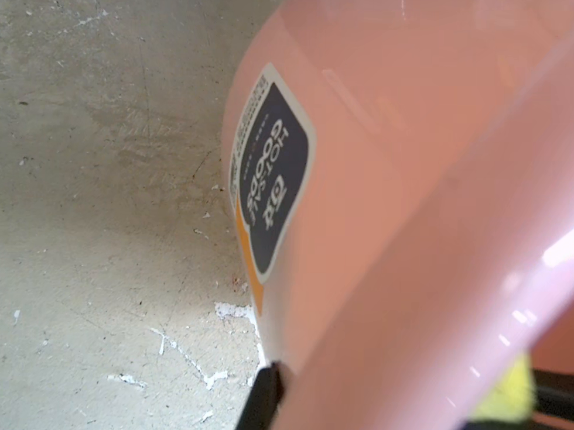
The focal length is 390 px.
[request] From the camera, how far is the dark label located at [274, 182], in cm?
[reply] approx. 9.5 centimetres
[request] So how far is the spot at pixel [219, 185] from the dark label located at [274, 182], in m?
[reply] approx. 0.197 metres
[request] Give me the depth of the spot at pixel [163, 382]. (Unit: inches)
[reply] approx. 10.0 inches
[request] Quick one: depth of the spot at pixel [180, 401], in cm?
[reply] approx. 25.9 centimetres
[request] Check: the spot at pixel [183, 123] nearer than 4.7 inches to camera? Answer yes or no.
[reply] no
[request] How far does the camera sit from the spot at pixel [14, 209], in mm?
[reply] approx. 224 millimetres
